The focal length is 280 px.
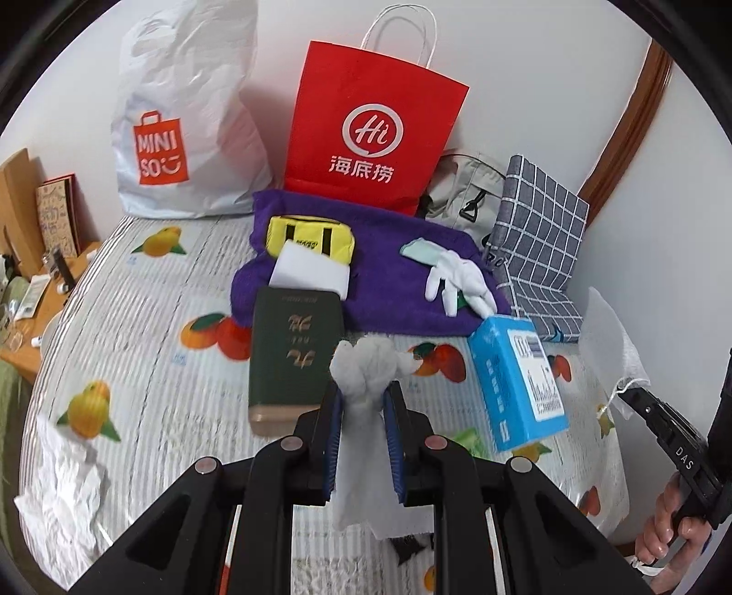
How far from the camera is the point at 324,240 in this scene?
34.1 cm

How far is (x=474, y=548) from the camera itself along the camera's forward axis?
0.127ft

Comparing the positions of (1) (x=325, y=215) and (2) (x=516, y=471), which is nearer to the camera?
(2) (x=516, y=471)

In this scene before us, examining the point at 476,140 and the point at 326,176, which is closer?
the point at 326,176

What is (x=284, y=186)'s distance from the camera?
1.318 feet

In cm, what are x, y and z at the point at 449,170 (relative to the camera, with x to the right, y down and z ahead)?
(15.4, -26.0, 42.9)

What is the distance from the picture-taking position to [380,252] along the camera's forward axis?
0.408 metres

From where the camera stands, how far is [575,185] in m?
0.521

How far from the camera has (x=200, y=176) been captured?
279mm

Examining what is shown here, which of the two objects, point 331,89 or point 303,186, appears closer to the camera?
point 331,89

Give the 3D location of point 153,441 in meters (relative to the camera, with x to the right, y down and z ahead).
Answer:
(-0.184, 0.110, 0.181)

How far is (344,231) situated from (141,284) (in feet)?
0.880

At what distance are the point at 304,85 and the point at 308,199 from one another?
176 millimetres

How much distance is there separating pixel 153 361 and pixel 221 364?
0.246 ft

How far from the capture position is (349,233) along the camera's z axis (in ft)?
1.122

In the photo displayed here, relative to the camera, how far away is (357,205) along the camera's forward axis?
41.4 centimetres

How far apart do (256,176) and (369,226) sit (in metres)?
0.193

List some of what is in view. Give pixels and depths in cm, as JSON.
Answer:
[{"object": "white glove", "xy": [366, 366], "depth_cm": 11.7}, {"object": "desk", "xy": [150, 329], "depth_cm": 24.0}, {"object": "white plastic bag", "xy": [183, 122], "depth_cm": 20.9}, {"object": "fruit-print sheet", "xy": [191, 366], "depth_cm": 23.6}, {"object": "red paper bag", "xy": [374, 133], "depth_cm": 33.5}]
